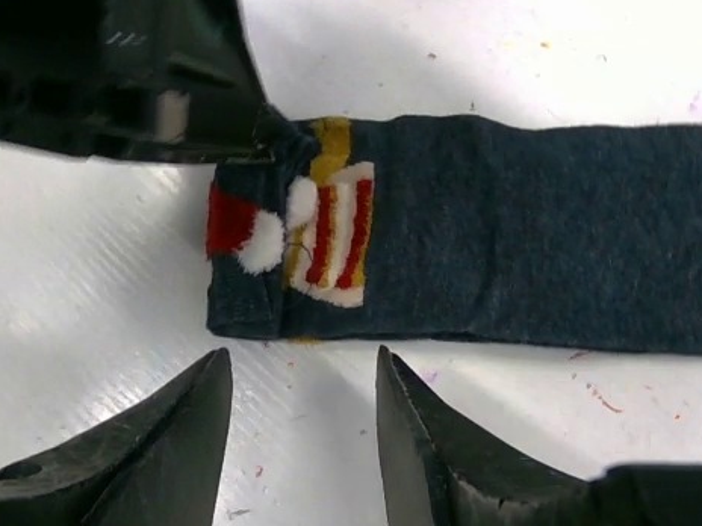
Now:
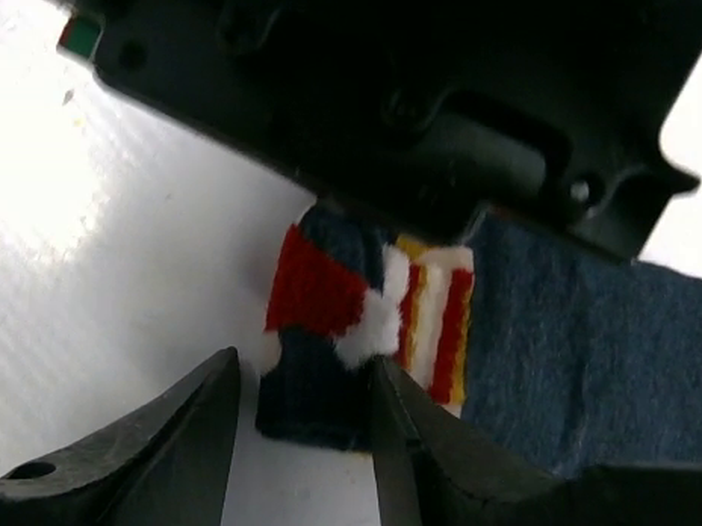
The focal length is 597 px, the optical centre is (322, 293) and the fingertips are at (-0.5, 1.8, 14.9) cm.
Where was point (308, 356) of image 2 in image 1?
[224, 269]
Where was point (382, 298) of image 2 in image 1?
[285, 217]
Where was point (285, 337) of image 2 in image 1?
[213, 262]
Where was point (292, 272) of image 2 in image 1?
[211, 215]
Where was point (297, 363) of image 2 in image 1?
[219, 276]
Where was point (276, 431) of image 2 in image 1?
[219, 329]
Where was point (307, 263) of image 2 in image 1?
[216, 204]
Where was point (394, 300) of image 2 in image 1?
[301, 217]
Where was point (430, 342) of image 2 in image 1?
[345, 242]
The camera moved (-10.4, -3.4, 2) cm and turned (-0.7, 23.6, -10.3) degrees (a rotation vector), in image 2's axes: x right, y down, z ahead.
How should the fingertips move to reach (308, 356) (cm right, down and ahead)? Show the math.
Match in image 1: (224, 269)
Lens distortion: small
With the camera's turn undone = (224, 269) rotated by (0.7, -23.6, 10.3) degrees = (-55, 212)
Disparity in x = -55 − 308 = -363 px
Pixels from centre = -55 − 322 = -377 px
Depth = (focal length × move right − pixels from centre × move ahead) ÷ disparity = (597 × (-10.4) − (-377) × 2) ÷ (-363) = (-6208.8 − (-754)) ÷ (-363) = -5454.8 ÷ (-363) = 15.0 cm
Right of the camera = (x − centre x) × depth ÷ focal length = (308 − 322) × 15.0 ÷ 597 = -0.4 cm
Down from the camera = (y − centre y) × depth ÷ focal length = (356 − 293) × 15.0 ÷ 597 = 1.6 cm
From the fingertips = (right, down, depth) − fingertips = (-0.4, 1.6, 15.0) − (-0.5, 1.8, 14.9) = (0.1, -0.2, 0.1) cm
Between the fingers? yes
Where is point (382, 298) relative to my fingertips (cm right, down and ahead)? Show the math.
Match in image 1: (285, 217)
Lens distortion: small
With the camera's turn undone = (285, 217) rotated by (0.7, -23.6, 10.3) degrees = (35, 170)
Disparity in x = 35 − 382 = -347 px
Pixels from centre = 35 − 322 = -287 px
Depth = (focal length × move right − pixels from centre × move ahead) ÷ disparity = (597 × (-10.4) − (-287) × 2) ÷ (-347) = (-6208.8 − (-574)) ÷ (-347) = -5634.8 ÷ (-347) = 16.2 cm
Right of the camera = (x − centre x) × depth ÷ focal length = (382 − 322) × 16.2 ÷ 597 = 1.6 cm
Down from the camera = (y − centre y) × depth ÷ focal length = (298 − 293) × 16.2 ÷ 597 = 0.1 cm
From the fingertips = (right, down, depth) − fingertips = (1.6, 0.1, 16.2) − (-0.5, 1.8, 14.9) = (2.1, -1.7, 1.3) cm
Between the fingers? no
